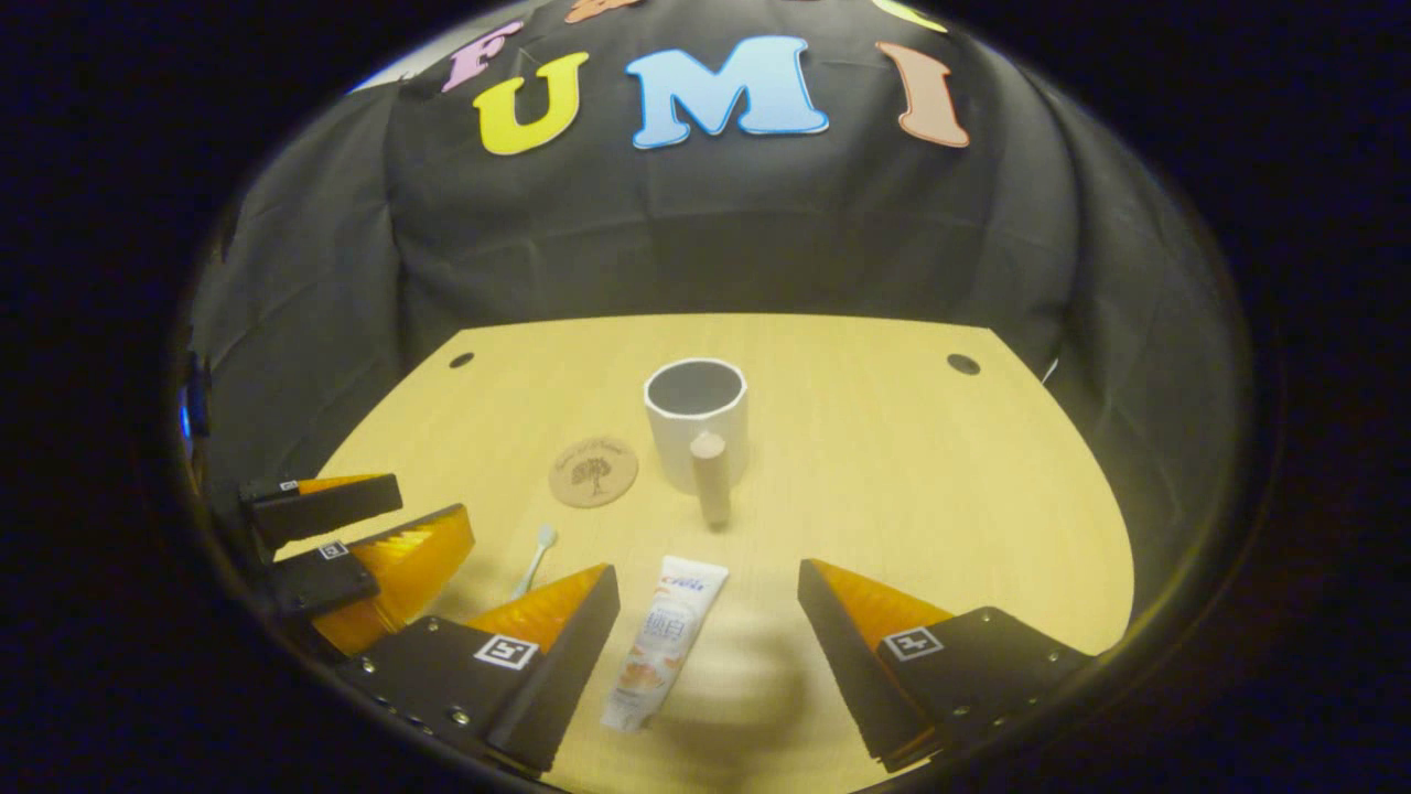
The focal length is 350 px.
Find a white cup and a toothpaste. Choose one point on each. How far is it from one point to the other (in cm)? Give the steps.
White cup: pixel (692, 389), depth ≈ 31.2 cm
Toothpaste: pixel (688, 586), depth ≈ 22.1 cm
Offset in the image plane ≈ 16.1 cm
Depth offset = 31.2 - 22.1 = 9.1 cm
Distance = √(offset in the image plane² + depth offset²) = √(16.1² + 9.1²) = 18.5 cm
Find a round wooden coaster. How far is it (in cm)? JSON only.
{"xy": [595, 467], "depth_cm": 32.5}
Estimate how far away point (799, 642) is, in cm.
18.6
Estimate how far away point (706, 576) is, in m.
0.229
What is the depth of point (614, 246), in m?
0.599
